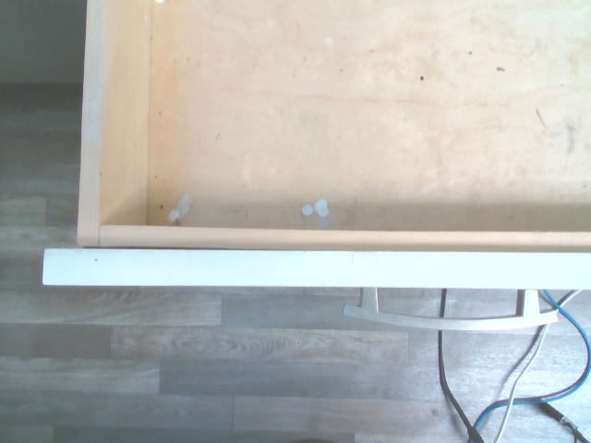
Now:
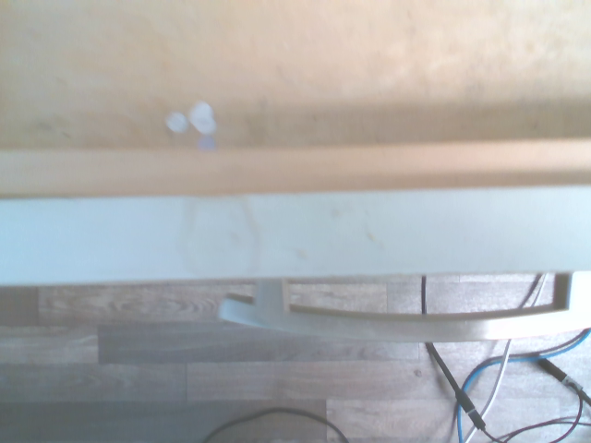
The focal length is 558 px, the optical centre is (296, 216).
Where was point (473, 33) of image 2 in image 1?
[473, 165]
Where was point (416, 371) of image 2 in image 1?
[433, 410]
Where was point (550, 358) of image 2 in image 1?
[550, 402]
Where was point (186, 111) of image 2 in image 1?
[312, 203]
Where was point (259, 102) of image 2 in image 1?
[354, 200]
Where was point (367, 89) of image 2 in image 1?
[414, 194]
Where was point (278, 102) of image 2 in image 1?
[364, 200]
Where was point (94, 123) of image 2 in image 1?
[262, 209]
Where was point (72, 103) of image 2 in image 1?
[250, 198]
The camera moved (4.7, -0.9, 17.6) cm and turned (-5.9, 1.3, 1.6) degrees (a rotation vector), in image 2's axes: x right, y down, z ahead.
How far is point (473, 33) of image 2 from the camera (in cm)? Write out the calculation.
Match in image 1: (473, 165)
Lens distortion: small
With the camera's turn undone = (473, 165) rotated by (5.9, -1.3, -1.6) degrees = (459, 102)
Disparity in y = 102 - 33 = 69 px
Pixels from centre = 102 - 216 = -114 px
Depth = (focal length · move down - pixels from centre · move ahead) / disparity = (558 · (-0.9) - (-114) · 17.6) / 69 = (-502.2 - (-2006.4)) / 69 = 1504.2 / 69 = 21.8 cm
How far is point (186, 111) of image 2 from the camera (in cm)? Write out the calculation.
Match in image 1: (312, 203)
Lens distortion: small
With the camera's turn undone = (312, 203) rotated by (5.9, -1.3, -1.6) degrees = (298, 145)
Disparity in x = 298 - 186 = 112 px
Pixels from centre = 298 - 296 = 2 px
Depth = (focal length · move right - pixels from centre · move ahead) / disparity = (558 · 4.7 - 2 · 17.6) / 112 = (2622.6 - 35.2) / 112 = 2587.4 / 112 = 23.1 cm
